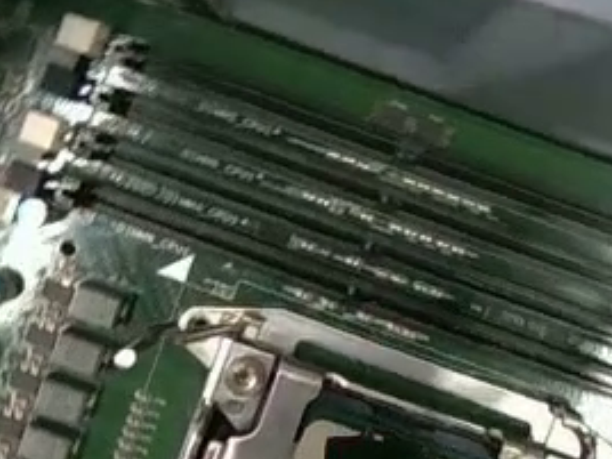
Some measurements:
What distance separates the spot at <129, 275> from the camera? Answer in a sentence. That's 20 centimeters.
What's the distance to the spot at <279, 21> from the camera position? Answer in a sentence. The camera is 19 centimeters from the spot at <279, 21>.
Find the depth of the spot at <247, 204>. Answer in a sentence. I'd say 19 centimeters.
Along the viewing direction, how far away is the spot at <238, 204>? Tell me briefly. Roughly 19 centimeters from the viewpoint.
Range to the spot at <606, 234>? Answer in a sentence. It's 19 centimeters away.
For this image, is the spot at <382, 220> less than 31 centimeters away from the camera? Yep.
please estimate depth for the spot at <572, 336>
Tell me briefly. Looks like 20 centimeters.
